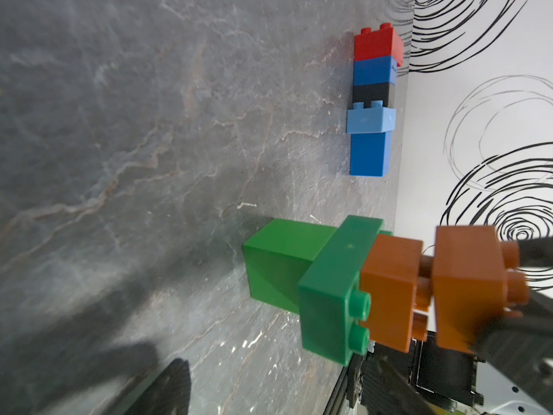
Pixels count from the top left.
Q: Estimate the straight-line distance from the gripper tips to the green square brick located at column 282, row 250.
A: Roughly 4.6 centimetres
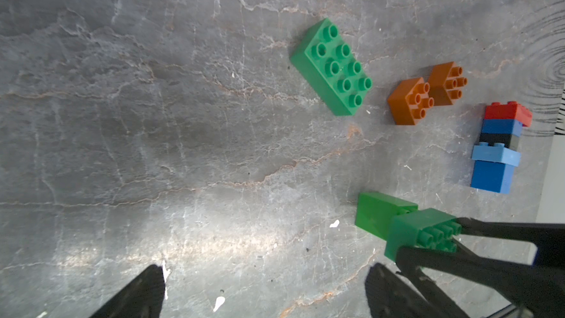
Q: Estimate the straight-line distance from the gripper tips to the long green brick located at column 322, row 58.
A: Roughly 13.1 centimetres
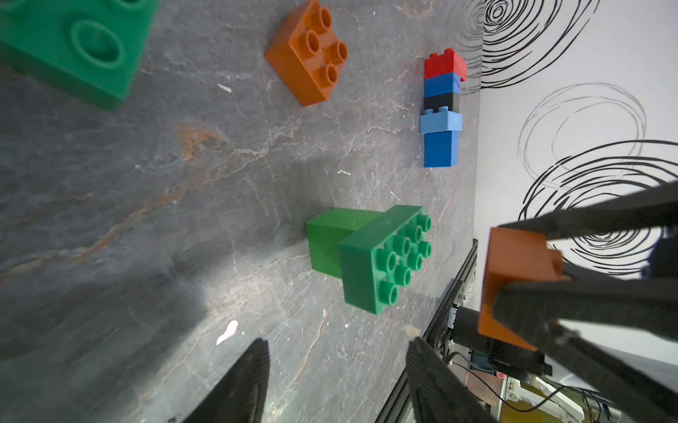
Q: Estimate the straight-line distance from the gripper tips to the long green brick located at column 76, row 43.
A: Roughly 11.3 centimetres
